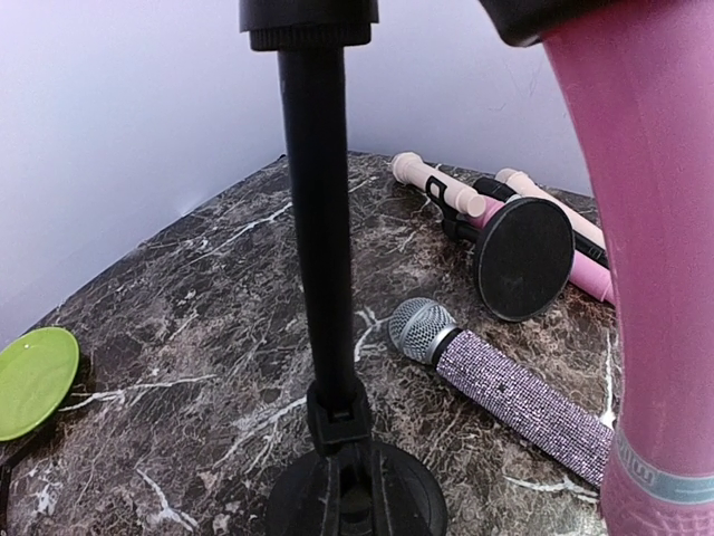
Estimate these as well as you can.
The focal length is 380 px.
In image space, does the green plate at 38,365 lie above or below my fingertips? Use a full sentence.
The green plate at 38,365 appears above the fingertips in the photo.

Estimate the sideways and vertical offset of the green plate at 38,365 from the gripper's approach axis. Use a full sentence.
The alignment correction needed for the green plate at 38,365 in the tool frame is 33.5 cm left and 13.2 cm down.

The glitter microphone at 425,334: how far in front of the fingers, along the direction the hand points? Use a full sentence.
The glitter microphone at 425,334 lies ahead of the gripper tips, along the gripper axis, by 17.2 cm.

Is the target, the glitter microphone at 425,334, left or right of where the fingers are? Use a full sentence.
The glitter microphone at 425,334 is positioned to the gripper's right.

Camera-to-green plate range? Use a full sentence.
The range from the camera to the green plate is 30.9 cm.

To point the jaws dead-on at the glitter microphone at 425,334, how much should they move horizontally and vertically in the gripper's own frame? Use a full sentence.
To line the gripper up with the glitter microphone at 425,334 in its own frame, it should move 5.4 cm right and 6.9 cm down.

